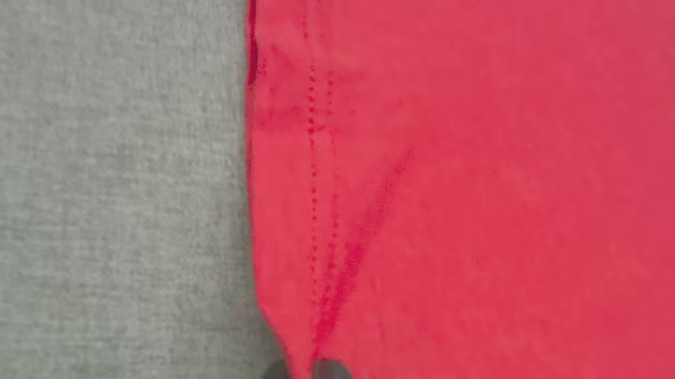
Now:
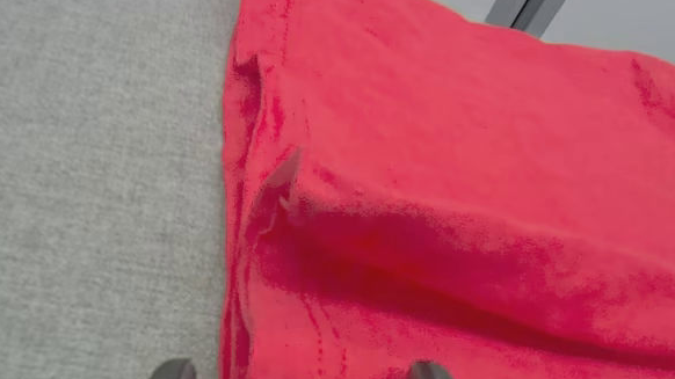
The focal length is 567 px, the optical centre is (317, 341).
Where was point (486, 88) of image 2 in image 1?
out of view
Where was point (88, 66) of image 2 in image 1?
out of view
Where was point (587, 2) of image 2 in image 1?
out of view
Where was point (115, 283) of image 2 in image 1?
out of view
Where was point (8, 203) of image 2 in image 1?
out of view
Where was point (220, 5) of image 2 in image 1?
out of view
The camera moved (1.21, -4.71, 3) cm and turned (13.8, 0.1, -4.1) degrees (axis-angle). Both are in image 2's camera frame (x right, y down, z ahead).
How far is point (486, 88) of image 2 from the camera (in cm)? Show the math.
Match in image 1: out of view, so can't triangulate
Estimated depth ≈ 21.8 cm
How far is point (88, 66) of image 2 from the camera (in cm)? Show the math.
Match in image 1: out of view, so can't triangulate
Estimated depth ≈ 16.2 cm
